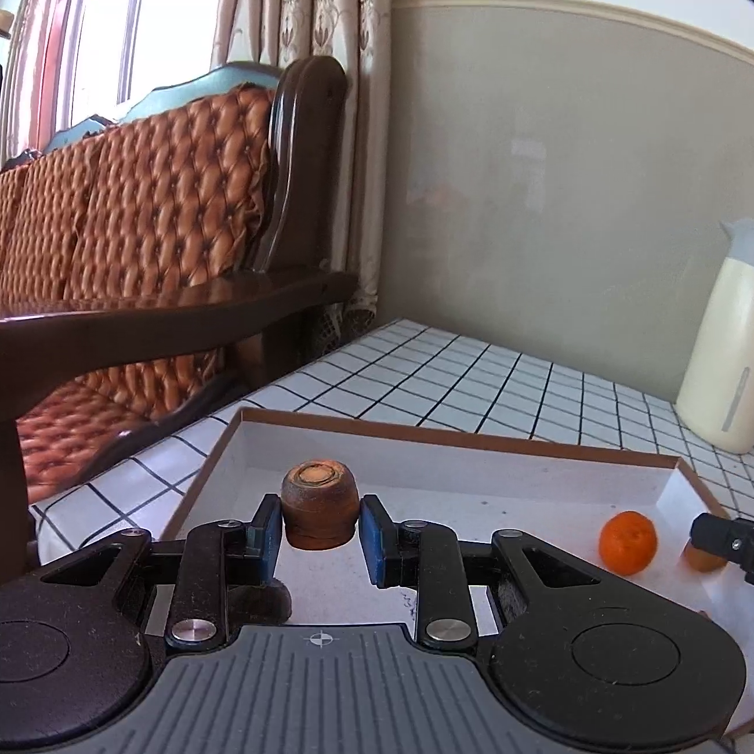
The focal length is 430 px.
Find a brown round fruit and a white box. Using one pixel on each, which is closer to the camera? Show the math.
Brown round fruit: pixel (321, 508), depth ≈ 13.0 cm
White box: pixel (438, 444), depth ≈ 26.2 cm
Depths: 13.0 < 26.2
Closer: brown round fruit
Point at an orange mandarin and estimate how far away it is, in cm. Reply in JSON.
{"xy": [628, 543], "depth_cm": 19.2}
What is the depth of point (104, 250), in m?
0.68
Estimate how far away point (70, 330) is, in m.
0.27
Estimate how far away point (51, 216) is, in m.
0.81
